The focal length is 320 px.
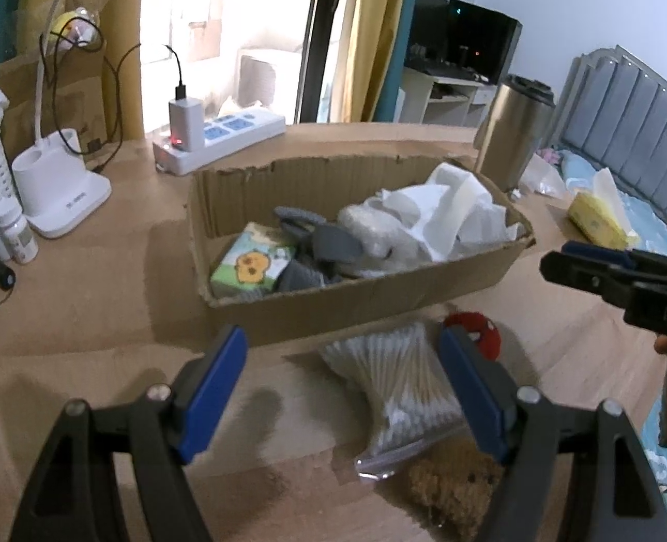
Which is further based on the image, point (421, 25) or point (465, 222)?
point (421, 25)

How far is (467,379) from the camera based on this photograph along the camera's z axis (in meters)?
0.088

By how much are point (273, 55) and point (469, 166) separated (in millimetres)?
2293

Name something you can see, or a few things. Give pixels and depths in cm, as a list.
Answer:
- fuzzy brown plush [452,489]: 13.0 cm

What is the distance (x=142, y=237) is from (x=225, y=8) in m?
2.425

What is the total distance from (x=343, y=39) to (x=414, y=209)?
38.37 inches

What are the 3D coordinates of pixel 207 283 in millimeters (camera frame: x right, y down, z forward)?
(-75, 8, 178)

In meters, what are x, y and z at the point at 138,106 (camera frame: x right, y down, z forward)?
(-0.339, -0.274, 0.413)

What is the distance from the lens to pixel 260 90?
2.140m

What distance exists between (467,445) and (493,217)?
0.171 metres

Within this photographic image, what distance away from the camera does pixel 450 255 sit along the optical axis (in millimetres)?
241

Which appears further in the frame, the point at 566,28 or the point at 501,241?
the point at 566,28

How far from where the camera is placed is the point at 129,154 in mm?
349

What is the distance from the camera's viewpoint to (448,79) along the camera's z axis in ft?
3.586

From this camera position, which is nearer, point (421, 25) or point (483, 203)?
point (483, 203)

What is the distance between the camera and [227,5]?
1632 millimetres

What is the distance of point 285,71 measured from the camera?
1.969 metres

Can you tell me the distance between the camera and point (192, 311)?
0.216 m
